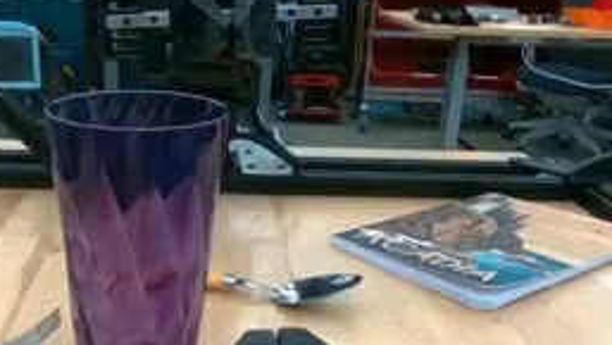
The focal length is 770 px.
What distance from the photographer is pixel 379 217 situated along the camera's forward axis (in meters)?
0.703

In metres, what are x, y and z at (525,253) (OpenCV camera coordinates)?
(0.168, 0.065, 0.630)

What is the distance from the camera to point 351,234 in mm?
648

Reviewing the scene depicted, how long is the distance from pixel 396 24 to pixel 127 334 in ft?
10.900

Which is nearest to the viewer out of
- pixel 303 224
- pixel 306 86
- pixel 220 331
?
pixel 220 331

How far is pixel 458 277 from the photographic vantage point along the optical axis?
1.880ft

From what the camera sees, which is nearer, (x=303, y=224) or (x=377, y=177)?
(x=303, y=224)

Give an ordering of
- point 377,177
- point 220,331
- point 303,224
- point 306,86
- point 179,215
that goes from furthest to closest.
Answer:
1. point 306,86
2. point 377,177
3. point 303,224
4. point 220,331
5. point 179,215

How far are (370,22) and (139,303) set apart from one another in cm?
380.9

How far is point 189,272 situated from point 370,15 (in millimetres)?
3811

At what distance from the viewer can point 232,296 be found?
530 mm

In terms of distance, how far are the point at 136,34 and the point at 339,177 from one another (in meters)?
0.275

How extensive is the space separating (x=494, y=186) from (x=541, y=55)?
3273 mm

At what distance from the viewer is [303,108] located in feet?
14.118

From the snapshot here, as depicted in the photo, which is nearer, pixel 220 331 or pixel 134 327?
pixel 134 327

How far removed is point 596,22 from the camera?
341.7 cm

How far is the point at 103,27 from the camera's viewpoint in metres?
0.555

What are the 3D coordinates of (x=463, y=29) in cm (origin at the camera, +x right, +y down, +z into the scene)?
(61.3, -56.9, 326.5)

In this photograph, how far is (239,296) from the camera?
1.741 feet

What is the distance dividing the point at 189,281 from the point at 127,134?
0.086 m

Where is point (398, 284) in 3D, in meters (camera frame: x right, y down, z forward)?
(0.065, 0.083, 0.574)

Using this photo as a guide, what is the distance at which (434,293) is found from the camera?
1.840ft

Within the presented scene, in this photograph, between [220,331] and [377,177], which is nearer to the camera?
[220,331]
